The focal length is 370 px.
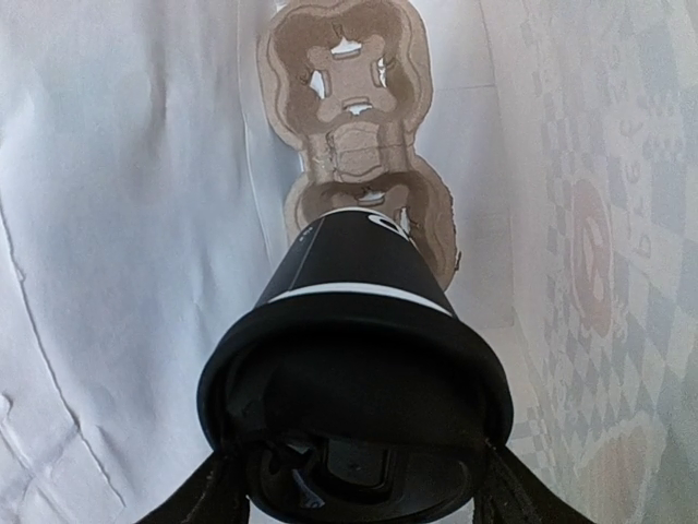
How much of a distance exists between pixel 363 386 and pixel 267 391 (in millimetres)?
20

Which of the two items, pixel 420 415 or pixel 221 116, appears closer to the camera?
pixel 420 415

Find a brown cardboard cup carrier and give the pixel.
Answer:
(349, 121)

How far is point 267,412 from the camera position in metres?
0.070

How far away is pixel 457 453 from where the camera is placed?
0.225 feet

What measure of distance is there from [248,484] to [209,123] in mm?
230

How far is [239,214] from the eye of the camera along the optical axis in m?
0.258

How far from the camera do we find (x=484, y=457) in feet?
0.262

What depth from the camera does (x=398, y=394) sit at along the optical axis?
2.86 inches

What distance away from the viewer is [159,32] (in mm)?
201

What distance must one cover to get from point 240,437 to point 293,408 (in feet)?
0.052

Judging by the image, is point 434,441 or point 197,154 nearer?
point 434,441

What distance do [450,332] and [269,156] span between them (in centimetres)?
21.7

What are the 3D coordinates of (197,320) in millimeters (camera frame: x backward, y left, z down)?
(-259, 117, 46)

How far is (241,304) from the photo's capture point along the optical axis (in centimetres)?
27.2

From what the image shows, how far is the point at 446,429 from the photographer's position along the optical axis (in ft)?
0.229

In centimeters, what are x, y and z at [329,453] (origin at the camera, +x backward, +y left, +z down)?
(-7.2, 0.5, 4.1)
